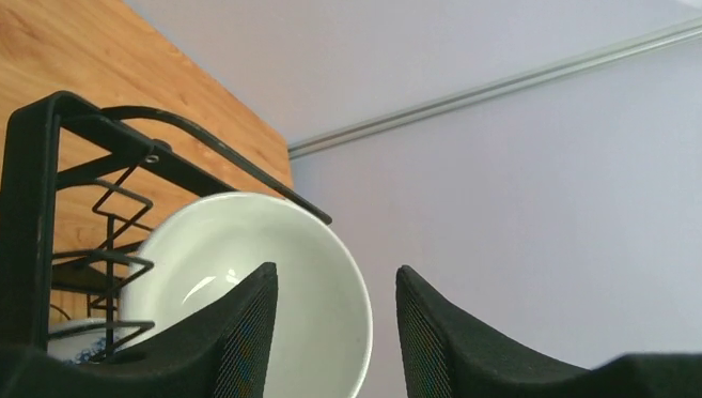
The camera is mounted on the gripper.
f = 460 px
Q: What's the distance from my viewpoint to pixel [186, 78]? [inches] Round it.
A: 28 inches
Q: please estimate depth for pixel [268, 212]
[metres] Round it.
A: 0.22 metres
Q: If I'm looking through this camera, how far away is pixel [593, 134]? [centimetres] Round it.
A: 95 centimetres
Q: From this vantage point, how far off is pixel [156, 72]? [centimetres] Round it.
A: 64 centimetres
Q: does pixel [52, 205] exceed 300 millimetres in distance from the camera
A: no
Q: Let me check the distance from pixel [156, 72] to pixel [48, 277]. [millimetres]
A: 581 millimetres
